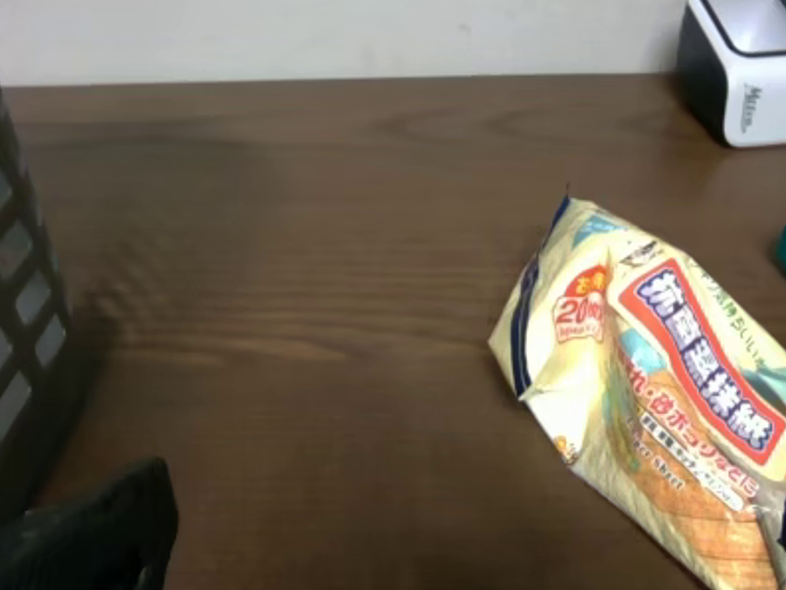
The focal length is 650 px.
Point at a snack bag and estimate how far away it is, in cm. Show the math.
Position in the image: (622, 343)
Endpoints: (610, 497), (758, 327)
Size in the image = sqrt((758 - 610)^2 + (497 - 327)^2) = 225 px
Physical size ≈ 8.6 cm
Distance = focal length * physical size / size in the image = 650 * 8.6 / 225 = 24.8 cm
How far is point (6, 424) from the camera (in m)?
0.224
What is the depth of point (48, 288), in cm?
23.9
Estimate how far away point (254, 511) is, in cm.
24.8
